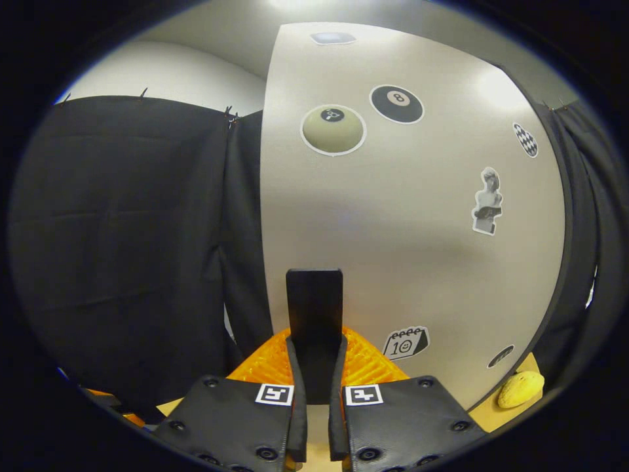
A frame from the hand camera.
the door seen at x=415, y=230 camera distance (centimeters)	12.8
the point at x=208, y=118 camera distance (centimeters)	95.6
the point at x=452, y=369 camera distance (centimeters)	13.0
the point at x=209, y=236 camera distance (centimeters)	97.5
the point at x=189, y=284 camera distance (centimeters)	86.1
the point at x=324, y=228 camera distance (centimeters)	13.1
